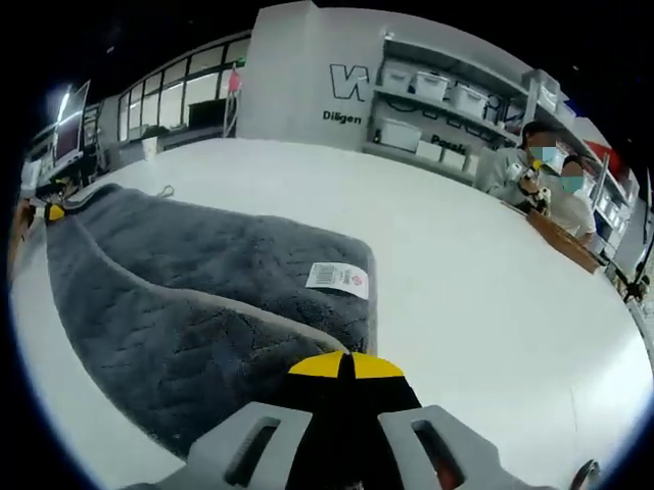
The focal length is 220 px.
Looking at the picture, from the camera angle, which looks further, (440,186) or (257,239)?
(440,186)

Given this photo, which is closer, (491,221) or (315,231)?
(315,231)

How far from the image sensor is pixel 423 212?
14.18 inches

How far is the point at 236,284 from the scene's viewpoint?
0.488 feet

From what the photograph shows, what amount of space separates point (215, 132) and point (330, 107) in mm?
1483

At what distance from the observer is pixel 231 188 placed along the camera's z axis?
0.32 metres

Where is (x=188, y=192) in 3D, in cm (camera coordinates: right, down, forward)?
(-25.4, -10.6, 29.5)

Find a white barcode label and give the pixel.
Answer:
(338, 277)

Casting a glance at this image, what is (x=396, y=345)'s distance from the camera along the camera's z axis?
138 millimetres

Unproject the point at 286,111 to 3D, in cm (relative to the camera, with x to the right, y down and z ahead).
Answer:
(-61.8, -174.4, 217.2)

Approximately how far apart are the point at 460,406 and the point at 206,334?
169 mm

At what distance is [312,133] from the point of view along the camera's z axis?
7.567 ft

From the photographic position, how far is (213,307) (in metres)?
0.12

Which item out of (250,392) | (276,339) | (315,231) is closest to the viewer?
(250,392)

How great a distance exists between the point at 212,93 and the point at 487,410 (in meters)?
4.44

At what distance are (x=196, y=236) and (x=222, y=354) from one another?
0.455 feet

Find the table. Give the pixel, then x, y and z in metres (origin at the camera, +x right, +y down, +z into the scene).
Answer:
(491,297), at (0.171, 0.048, 0.194)

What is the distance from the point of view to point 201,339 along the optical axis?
0.349ft

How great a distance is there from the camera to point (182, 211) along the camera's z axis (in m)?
0.22
